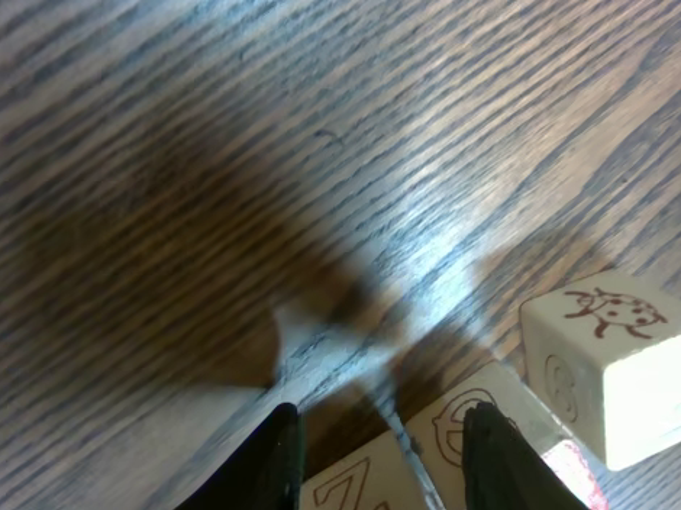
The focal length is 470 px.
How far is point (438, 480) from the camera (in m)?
0.101
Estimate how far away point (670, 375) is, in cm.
9.6
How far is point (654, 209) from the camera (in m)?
0.119
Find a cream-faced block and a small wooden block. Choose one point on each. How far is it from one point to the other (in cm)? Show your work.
Cream-faced block: at (623, 342), depth: about 9.4 cm
Small wooden block: at (494, 386), depth: about 11.5 cm
Gap across the image: about 2.5 cm
Depth gap = 11.5 - 9.4 = 2.1 cm
Total distance = sqrt(gap across the image^2 + depth gap^2) = sqrt(2.5^2 + 2.1^2) = 3.3 cm
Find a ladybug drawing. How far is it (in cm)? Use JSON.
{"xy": [623, 310], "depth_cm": 10.3}
